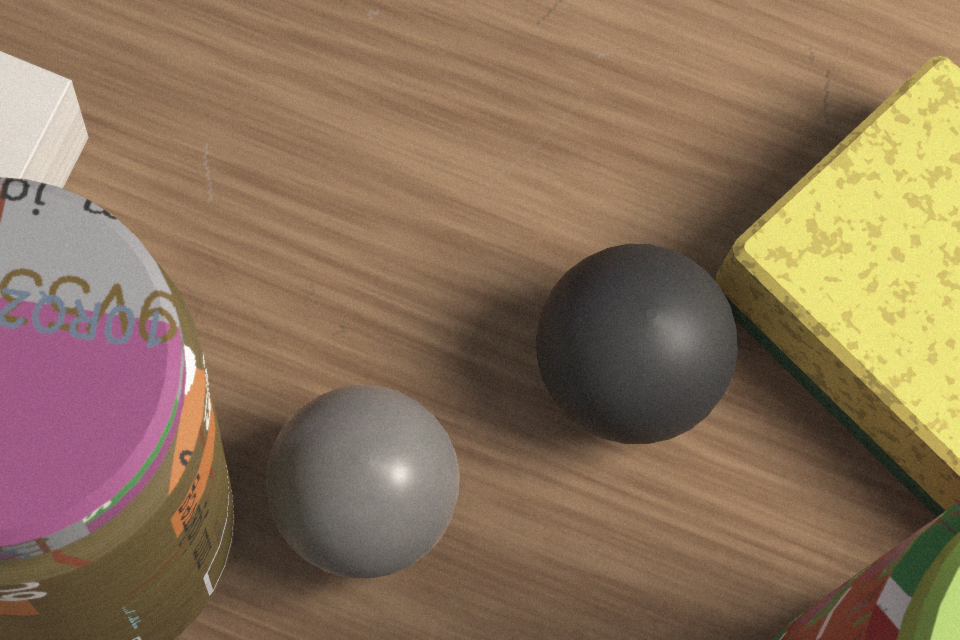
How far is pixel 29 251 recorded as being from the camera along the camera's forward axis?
314 millimetres

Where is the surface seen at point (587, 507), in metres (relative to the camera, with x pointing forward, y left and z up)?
(0.444, -0.023, -0.041)

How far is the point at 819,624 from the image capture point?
0.368 metres

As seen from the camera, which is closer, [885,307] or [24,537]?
[24,537]

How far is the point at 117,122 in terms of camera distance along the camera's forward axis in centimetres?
46.3

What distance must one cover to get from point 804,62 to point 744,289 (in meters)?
0.069

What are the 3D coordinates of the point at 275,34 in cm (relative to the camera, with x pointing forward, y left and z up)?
(47.2, 4.7, 6.6)

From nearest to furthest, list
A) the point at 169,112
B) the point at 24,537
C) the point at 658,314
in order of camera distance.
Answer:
the point at 24,537 → the point at 658,314 → the point at 169,112

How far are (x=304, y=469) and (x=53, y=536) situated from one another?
10.5 cm

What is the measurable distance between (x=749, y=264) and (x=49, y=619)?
16.7 centimetres

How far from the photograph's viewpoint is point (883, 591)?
32.2 centimetres

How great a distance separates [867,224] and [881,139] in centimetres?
2.0

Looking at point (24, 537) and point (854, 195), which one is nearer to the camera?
point (24, 537)

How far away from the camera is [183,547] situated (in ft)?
1.190

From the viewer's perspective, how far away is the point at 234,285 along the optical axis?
453mm

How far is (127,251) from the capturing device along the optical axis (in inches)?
12.39

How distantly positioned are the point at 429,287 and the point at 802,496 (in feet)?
0.311

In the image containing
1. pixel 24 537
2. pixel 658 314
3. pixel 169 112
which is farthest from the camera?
pixel 169 112

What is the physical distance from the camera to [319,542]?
407 millimetres

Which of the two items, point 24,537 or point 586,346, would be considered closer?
point 24,537

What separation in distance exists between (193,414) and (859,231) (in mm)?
170

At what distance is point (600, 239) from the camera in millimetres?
463

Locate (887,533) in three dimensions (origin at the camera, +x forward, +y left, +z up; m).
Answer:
(0.447, -0.090, -0.047)
